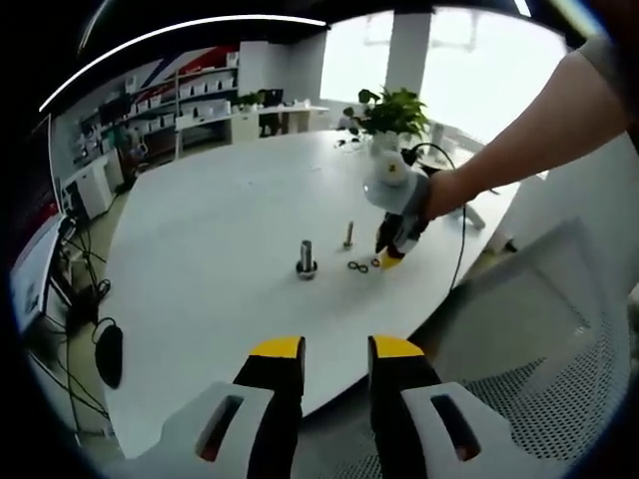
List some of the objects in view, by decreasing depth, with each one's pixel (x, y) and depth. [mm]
1. white cabinet: [319, 120]; 3137 mm
2. computer monitor: [274, 97]; 3110 mm
3. green potted plant: [250, 102]; 2666 mm
4. white cabinet: [244, 127]; 2526 mm
5. white desk: [182, 123]; 1890 mm
6. green potted plant: [386, 115]; 841 mm
7. white desk: [215, 254]; 373 mm
8. large metal bolt: [307, 266]; 339 mm

